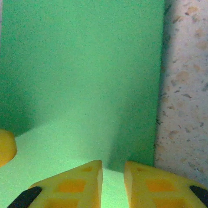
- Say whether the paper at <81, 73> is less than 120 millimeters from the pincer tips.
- Yes
